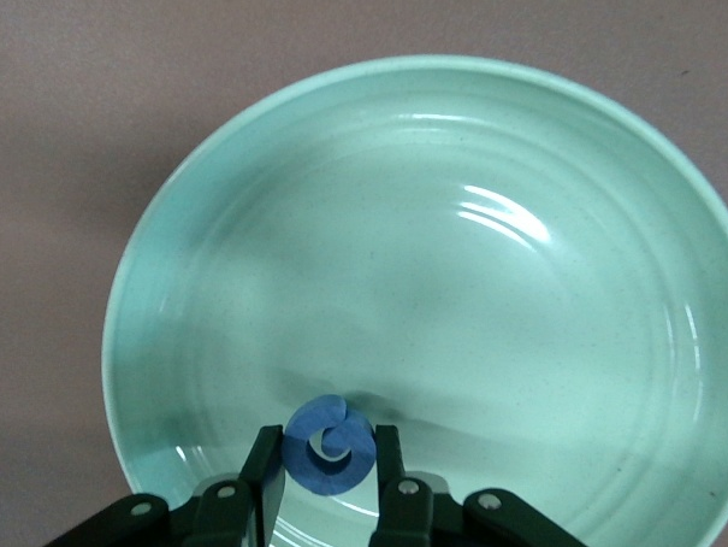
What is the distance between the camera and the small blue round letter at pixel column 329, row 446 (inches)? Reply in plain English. Roughly 5.8 in from the viewpoint.
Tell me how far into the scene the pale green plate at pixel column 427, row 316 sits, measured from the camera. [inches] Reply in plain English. Depth: 6.1 in.
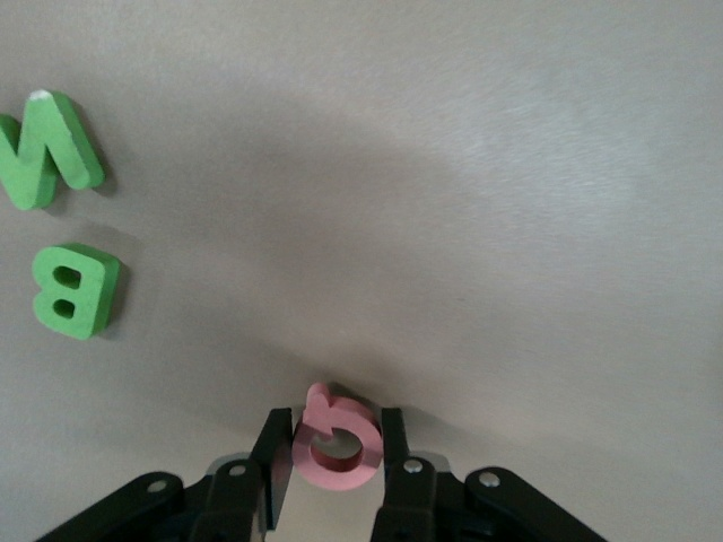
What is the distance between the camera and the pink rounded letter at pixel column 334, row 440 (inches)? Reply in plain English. Roughly 6.4 in from the viewpoint.
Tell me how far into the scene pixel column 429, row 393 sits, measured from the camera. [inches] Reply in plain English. Depth: 6.3 in.
